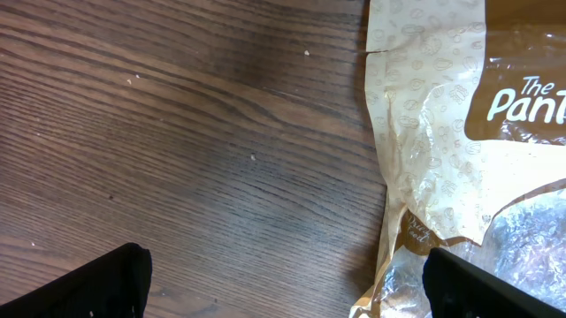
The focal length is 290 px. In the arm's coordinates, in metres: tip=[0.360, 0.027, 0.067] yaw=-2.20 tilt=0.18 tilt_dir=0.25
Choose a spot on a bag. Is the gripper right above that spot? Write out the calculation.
Bag: at (466, 64)
Going straight down, the gripper lands at: (299, 176)
Error right in the image ≈ 0.065 m
Error up in the image ≈ 0.062 m
Image right, in the arm's axes = (cos(yaw), sin(yaw)) = (cos(-2.20), sin(-2.20)) = (-0.589, -0.808)
Image up, in the arm's axes = (-sin(yaw), cos(yaw)) = (0.808, -0.589)
Move = error right * image right + error up * image up = 0.065 * (-0.589, -0.808) + 0.062 * (0.808, -0.589) = (0.012, -0.089) m
New position = tip + move = (0.360, 0.027) + (0.012, -0.089) = (0.372, -0.062) m
Length of the move = sqrt(0.012^2 + (-0.089)^2) = 0.090 m
Lined up (within 0.02 m)? 0.090 >= 0.02, so no
